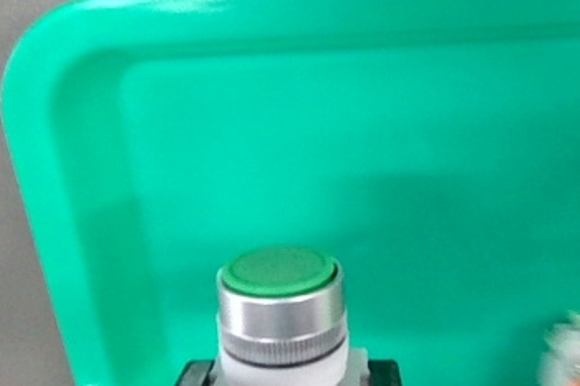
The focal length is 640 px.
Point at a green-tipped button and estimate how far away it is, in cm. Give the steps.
Location: (270, 274)
Opposite edges: (222, 272), (335, 272)
Size in the image = 335 - 222 = 113 px
Real size: about 2.5 cm
Distance from the camera = focal length * real size / size in the image = 640 * 2.5 / 113 = 14.2 cm
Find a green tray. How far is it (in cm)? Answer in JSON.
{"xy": [521, 149], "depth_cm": 21.4}
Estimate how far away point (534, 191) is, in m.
0.220
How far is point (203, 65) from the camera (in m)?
0.207
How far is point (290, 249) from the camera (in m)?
0.150
